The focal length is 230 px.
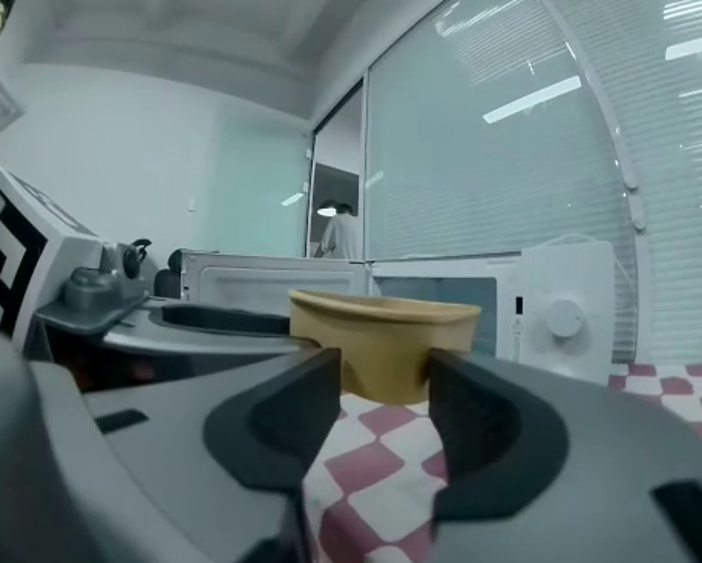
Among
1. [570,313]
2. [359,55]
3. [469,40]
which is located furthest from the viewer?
[359,55]

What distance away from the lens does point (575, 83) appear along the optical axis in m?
0.298

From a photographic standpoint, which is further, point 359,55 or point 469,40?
point 359,55

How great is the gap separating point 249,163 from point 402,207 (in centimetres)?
145.3

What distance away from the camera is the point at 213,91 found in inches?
58.20

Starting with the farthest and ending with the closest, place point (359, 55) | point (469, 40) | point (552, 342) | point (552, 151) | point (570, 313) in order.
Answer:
point (359, 55) > point (469, 40) > point (552, 151) > point (552, 342) > point (570, 313)

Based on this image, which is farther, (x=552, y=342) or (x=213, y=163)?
(x=213, y=163)

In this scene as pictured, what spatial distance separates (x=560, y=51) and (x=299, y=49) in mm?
2609

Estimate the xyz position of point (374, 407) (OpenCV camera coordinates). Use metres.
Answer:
(0.036, 0.217, 0.383)

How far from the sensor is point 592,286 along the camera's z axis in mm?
148

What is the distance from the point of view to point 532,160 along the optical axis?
0.463 m

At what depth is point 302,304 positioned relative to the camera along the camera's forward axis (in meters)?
0.131

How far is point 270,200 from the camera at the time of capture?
178.1 centimetres

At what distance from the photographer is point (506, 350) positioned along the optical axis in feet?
0.841

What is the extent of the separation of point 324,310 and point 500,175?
27.94 inches

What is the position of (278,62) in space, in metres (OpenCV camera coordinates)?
(-0.846, -2.200, 1.715)

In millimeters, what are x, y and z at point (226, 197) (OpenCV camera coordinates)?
(-984, -615, 1625)

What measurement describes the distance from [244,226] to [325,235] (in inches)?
29.96

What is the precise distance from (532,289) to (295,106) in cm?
246.2

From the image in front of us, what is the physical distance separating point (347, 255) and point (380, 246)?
102.3 cm

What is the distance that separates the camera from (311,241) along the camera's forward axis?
1996 mm

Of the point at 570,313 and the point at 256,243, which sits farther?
the point at 256,243

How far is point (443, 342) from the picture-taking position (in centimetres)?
11.6
